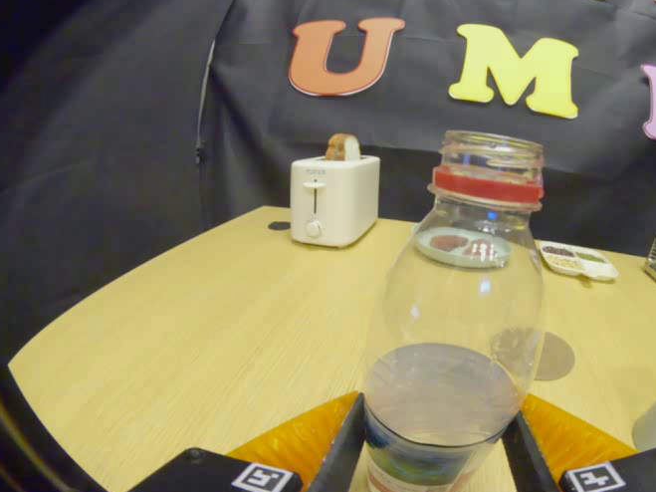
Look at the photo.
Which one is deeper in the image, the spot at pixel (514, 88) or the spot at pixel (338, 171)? The spot at pixel (514, 88) is further.
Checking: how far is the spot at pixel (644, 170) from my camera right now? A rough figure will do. Estimated at 568 mm.
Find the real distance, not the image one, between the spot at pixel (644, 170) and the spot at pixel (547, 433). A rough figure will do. 987 mm or so.
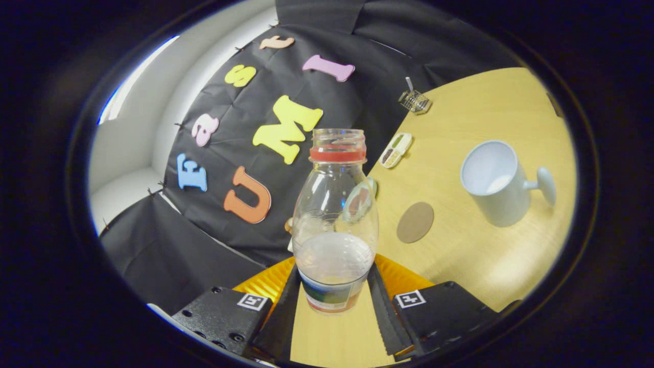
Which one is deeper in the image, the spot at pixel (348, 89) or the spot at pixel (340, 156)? The spot at pixel (348, 89) is further.
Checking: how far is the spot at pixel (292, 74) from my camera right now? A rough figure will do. Estimated at 741 mm.
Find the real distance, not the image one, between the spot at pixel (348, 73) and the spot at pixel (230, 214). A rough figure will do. 1188 mm or so.
